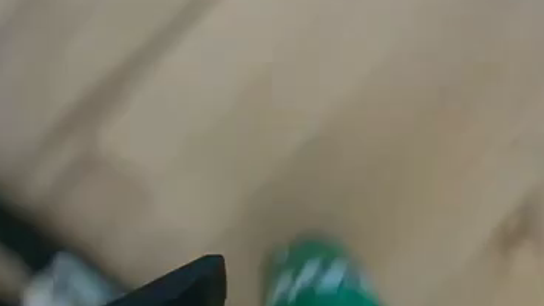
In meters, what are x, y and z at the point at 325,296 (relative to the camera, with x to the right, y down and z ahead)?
(0.024, 0.064, 0.208)

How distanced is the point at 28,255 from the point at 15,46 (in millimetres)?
120

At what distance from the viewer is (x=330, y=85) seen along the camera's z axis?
0.309 m

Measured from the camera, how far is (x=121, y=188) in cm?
31.3

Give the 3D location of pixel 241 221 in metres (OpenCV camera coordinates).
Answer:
(-0.019, 0.045, 0.317)

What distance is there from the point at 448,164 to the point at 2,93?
27.8cm

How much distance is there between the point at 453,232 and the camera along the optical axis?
32.1 centimetres

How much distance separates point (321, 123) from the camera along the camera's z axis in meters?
0.312

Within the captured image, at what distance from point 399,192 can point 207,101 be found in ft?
0.455

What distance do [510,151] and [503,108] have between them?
31 mm

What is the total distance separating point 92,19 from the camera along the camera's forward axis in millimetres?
303

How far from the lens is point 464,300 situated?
326mm

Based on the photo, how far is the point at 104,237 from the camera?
31.6cm

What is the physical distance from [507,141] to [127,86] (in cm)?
25.1

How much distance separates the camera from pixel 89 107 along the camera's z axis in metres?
0.307

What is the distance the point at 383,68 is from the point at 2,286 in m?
0.268

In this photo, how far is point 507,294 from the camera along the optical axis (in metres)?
0.327

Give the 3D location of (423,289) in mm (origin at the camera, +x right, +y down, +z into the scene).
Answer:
(108, 97, 325)
